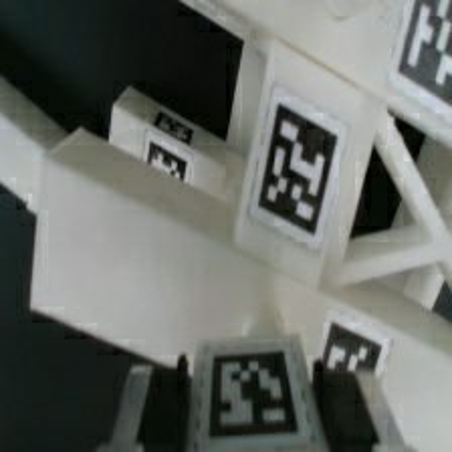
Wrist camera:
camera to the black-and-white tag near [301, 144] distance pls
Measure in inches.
~3.9 inches
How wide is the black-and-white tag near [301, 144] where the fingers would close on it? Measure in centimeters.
~2.4 centimeters
